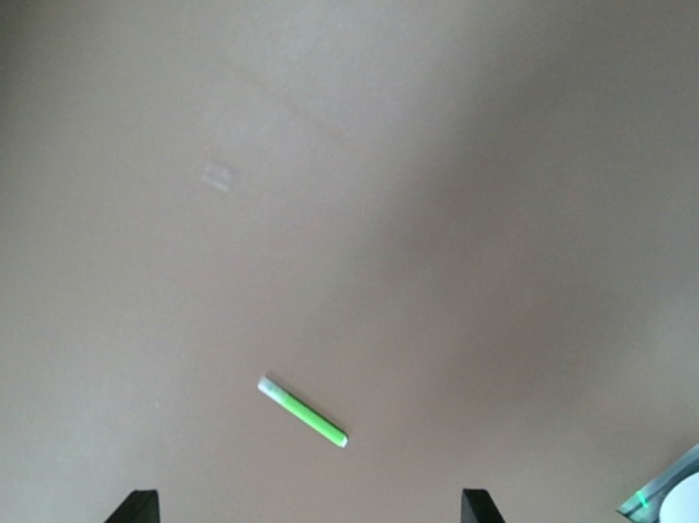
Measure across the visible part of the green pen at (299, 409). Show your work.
Physical size ≈ 13.4 cm
Edges: (259, 381), (346, 443)
Size in pixels = √((346 − 259)² + (443 − 381)²) = 107 px
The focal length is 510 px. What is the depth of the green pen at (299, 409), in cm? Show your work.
Depth = focal length × physical size ÷ size in pixels = 510 × 13.4 ÷ 107 = 63.9 cm
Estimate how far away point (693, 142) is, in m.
0.471
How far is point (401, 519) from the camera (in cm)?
68.7
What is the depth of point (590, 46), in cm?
44.5
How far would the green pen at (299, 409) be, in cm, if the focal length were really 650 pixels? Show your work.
Depth = focal length × physical size ÷ size in pixels = 650 × 13.4 ÷ 107 = 81.4 cm
